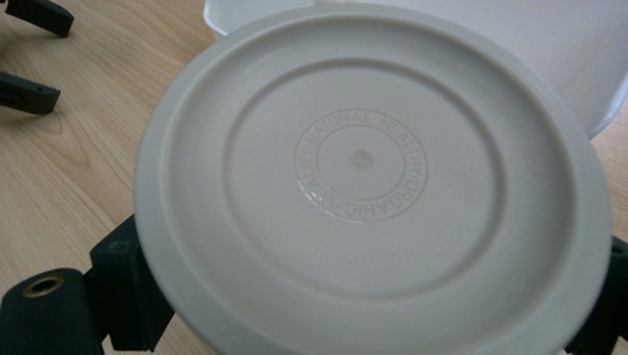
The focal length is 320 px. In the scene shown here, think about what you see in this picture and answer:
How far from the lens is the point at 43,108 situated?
0.224 metres

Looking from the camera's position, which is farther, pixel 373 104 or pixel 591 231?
pixel 373 104

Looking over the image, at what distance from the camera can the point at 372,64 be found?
90mm

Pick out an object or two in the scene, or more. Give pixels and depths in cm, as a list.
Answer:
- cream lid (363, 164): 7.8 cm

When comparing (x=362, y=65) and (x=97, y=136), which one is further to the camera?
(x=97, y=136)

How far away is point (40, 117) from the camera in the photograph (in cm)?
23.4

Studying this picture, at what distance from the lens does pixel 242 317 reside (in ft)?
0.186

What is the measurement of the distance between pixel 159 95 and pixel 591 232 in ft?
0.860

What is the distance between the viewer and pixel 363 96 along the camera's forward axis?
3.38 inches

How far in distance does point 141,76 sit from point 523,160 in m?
0.273

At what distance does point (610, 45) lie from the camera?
0.609 ft

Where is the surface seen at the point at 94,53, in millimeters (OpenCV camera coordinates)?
(-188, -105, 273)

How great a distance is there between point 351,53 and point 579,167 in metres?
0.061

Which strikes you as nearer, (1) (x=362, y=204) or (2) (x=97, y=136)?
(1) (x=362, y=204)

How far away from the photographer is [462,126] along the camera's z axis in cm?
8.3

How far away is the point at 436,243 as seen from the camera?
0.070 metres

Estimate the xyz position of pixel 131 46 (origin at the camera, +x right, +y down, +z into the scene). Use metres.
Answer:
(-0.158, -0.114, 0.278)

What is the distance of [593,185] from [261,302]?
74mm
